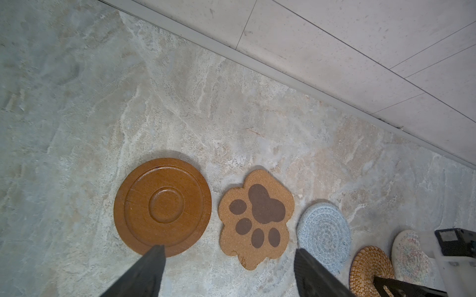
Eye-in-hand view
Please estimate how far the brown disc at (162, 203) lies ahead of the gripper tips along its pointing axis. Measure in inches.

3.7

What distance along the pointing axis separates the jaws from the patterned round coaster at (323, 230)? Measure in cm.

12.7

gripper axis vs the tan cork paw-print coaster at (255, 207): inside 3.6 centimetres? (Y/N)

N

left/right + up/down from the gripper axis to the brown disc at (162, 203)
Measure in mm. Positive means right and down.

(-84, 52)

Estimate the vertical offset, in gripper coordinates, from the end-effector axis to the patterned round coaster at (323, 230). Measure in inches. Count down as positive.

5.4

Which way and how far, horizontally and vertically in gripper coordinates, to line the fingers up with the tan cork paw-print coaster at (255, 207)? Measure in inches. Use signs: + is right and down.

(1.3, 3.3)

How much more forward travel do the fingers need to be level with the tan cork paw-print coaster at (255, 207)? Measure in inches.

4.7

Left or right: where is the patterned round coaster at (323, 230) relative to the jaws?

right

